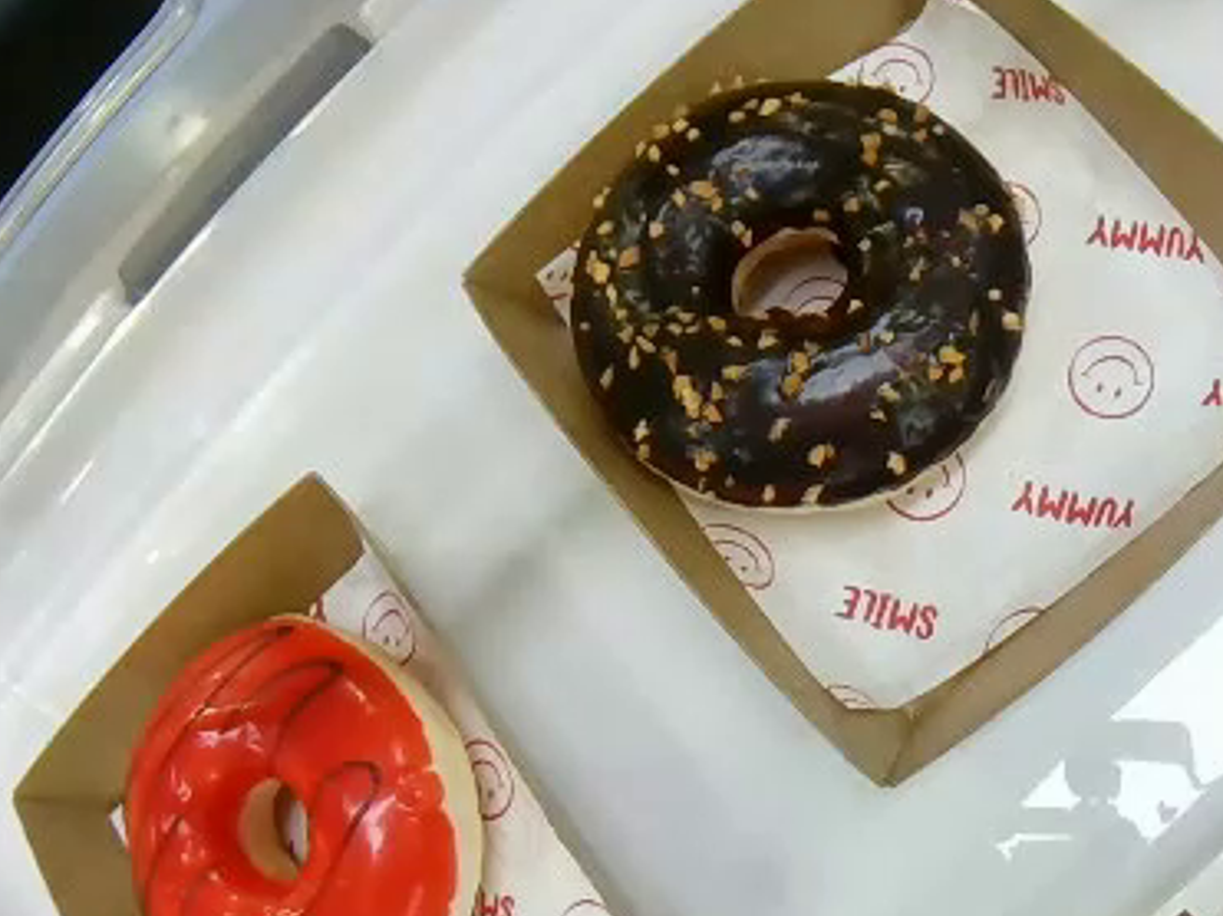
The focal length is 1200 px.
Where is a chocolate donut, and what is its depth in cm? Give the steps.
Position in the image: (749, 406)
Edge pixels: (575, 294), (1026, 294)
Size in the image = 1026 - 575 = 451 px
Physical size ≈ 8.8 cm
Distance from the camera = focal length · physical size / size in the image = 1200 · 8.8 / 451 = 23.4 cm
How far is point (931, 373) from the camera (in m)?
0.216
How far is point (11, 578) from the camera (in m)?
0.298
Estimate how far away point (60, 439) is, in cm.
29.5
